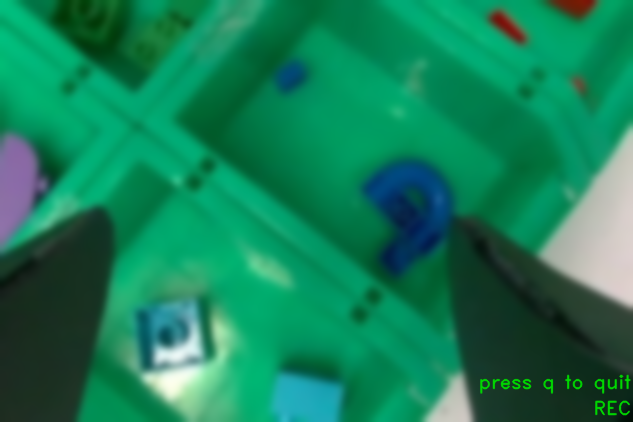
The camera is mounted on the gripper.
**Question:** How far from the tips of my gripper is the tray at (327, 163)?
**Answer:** 9.5 inches.

